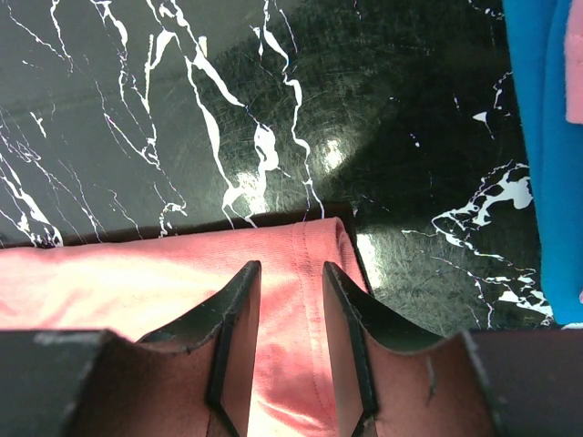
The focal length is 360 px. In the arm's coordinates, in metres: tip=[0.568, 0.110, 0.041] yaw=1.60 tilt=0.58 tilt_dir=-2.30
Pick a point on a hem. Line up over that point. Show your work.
Hem: at (309, 300)
Spot straight below the gripper: (308, 247)
Offset right in the picture ~ 0.000 m
Offset up in the picture ~ -0.032 m
Picture right, in the arm's axes = (cos(yaw), sin(yaw)) = (cos(1.60), sin(1.60)) = (-0.029, 1.000)
Picture up, in the arm's axes = (-sin(yaw), cos(yaw)) = (-1.000, -0.029)
Move = offset right * picture right + offset up * picture up = 0.000 * (-0.029, 1.000) + (-0.032) * (-1.000, -0.029) = (0.032, 0.001) m
New position = tip + move = (0.568, 0.110) + (0.032, 0.001) = (0.600, 0.111) m
Length of the move = sqrt(0.032**2 + 0.001**2) = 0.032 m
Already lined up (within 0.02 m)? 0.032 >= 0.02, so no
